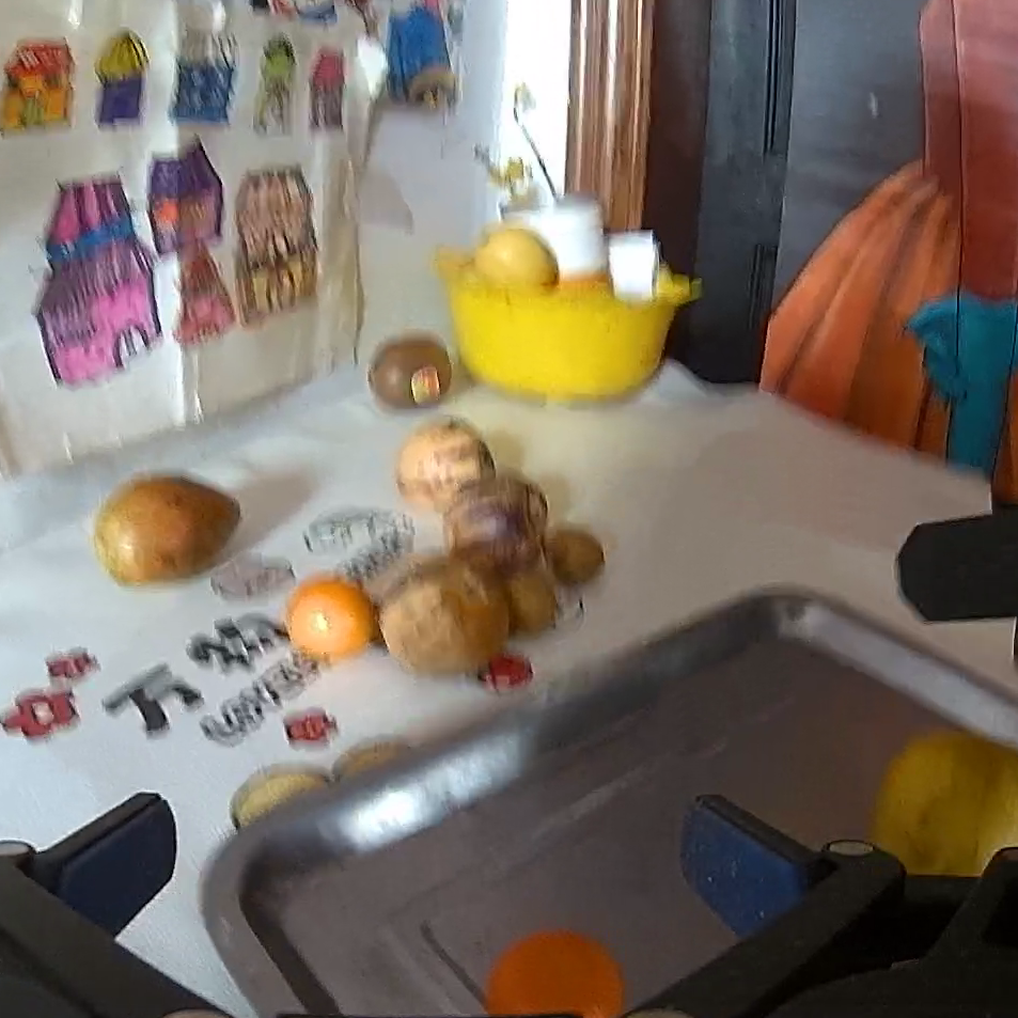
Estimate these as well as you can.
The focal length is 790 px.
Q: Suppose the yellow mango at pixel <955, 804> is rotated so it points at the kiwi at pixel <412, 372>. Does it then point right or left in the camera's view?
A: left
Q: If the camera swivels sideways, in which direction, left or right, does the brown mango at pixel <165, 529> get centred before it is lost?
A: left
Q: Switching this landscape shot to portrait by rotating it 90 degrees to the left, is the kiwi at pixel <412, 372> below or above the brown mango at pixel <165, 529>?
A: above
Q: Which of the yellow mango at pixel <955, 804> or the kiwi at pixel <412, 372> sits with a smaller gap to the image's upper border?
A: the kiwi
Q: If a robot cleared objects in order of distance from the camera, farthest first, would the small orange at pixel <554, 975> be cleared before the brown mango at pixel <165, 529>?
A: no
Q: A horizontal line sweeps down the photo from the top edge. Which of the brown mango at pixel <165, 529> or the small orange at pixel <554, 975> does it touch first?
A: the brown mango
